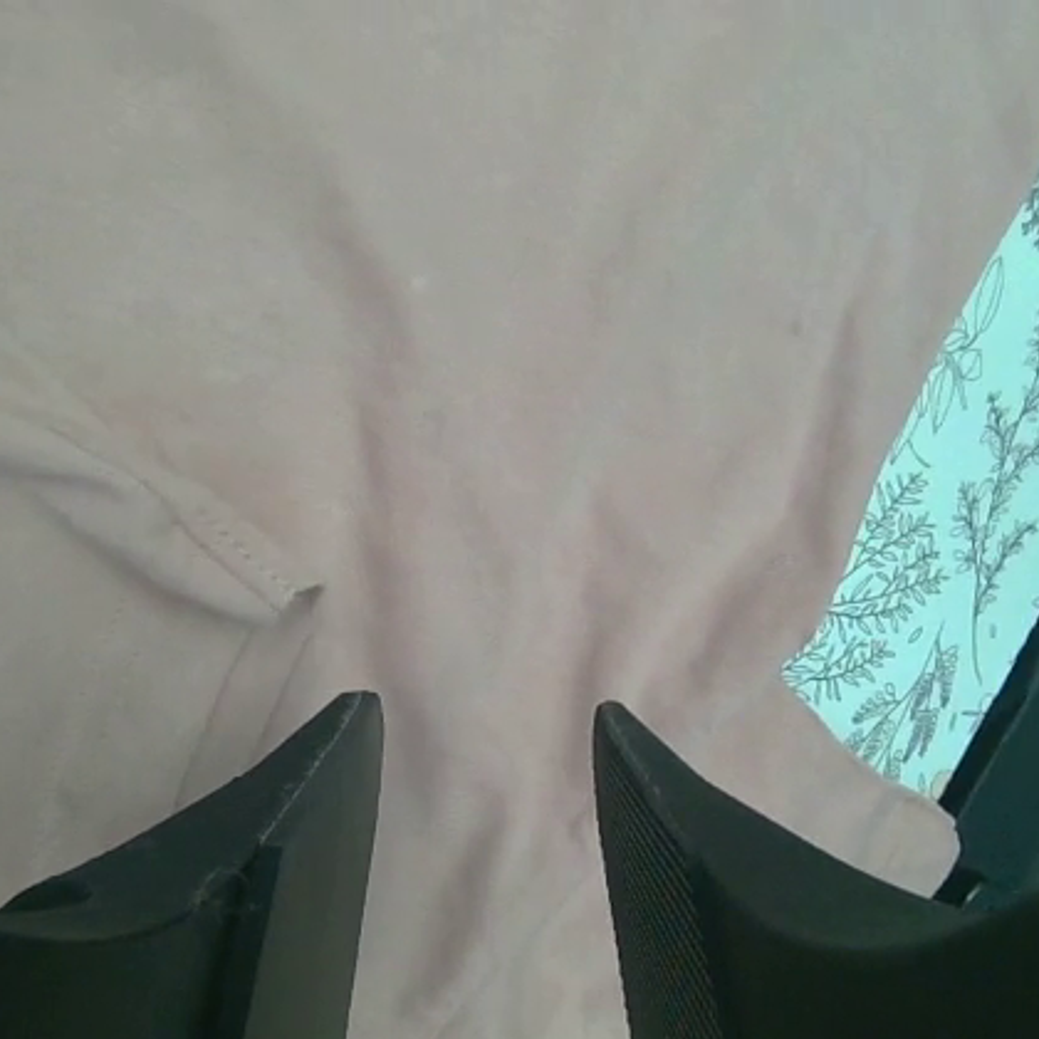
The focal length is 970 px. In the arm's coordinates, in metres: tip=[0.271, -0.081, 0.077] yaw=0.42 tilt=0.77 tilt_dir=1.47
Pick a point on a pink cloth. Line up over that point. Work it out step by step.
Pink cloth: pixel (543, 310)
Where the gripper would land: (349, 626)
Gap right in the image ≈ 0.045 m
Gap up in the image ≈ 0.066 m
Image right, in the arm's axes = (cos(yaw), sin(yaw)) = (cos(0.42), sin(0.42)) = (0.913, 0.408)
Image up, in the arm's axes = (-sin(yaw), cos(yaw)) = (-0.408, 0.913)
Move = gap right × image right + gap up × image up = 0.045 × (0.913, 0.408) + 0.066 × (-0.408, 0.913) = (0.014, 0.079) m
Goal = tip + move = (0.271, -0.081) + (0.014, 0.079) = (0.285, -0.002) m
Length of the move = √(0.014² + 0.079²) = 0.080 m
Lined up before the move (within 0.02 m)? 0.080 ≥ 0.02, so no
